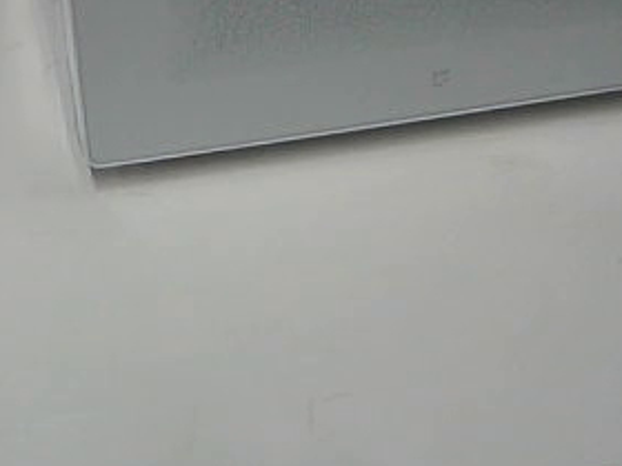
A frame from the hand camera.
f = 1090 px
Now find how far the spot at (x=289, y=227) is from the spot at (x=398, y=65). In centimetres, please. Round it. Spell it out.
Nine centimetres.
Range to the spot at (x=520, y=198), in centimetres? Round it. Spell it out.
Fifty-four centimetres.
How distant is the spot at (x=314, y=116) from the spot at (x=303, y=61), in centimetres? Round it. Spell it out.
Four centimetres.
